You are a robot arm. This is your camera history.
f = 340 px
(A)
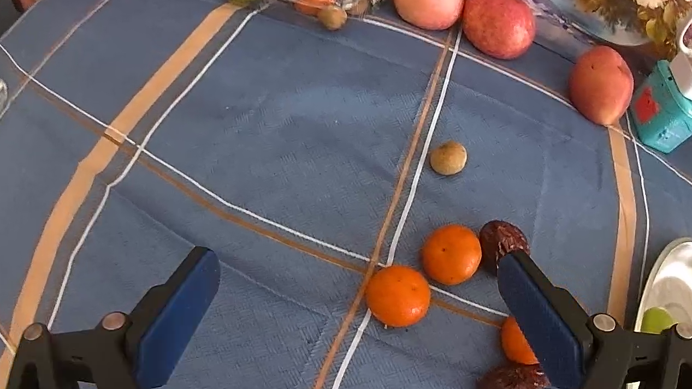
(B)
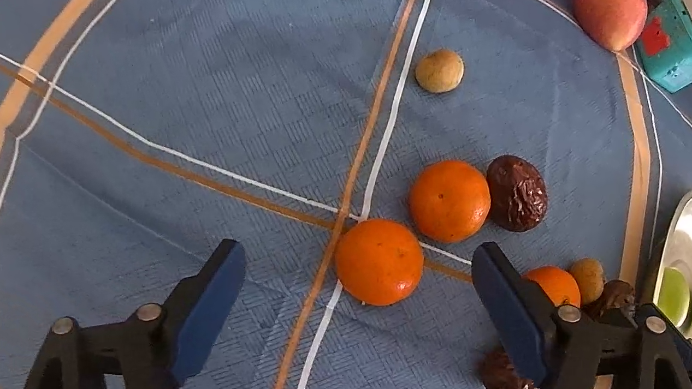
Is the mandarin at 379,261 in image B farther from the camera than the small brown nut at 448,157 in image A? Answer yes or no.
no
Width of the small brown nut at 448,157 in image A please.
~2.9 centimetres
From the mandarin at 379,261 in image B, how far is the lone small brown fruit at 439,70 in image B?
~10.3 centimetres
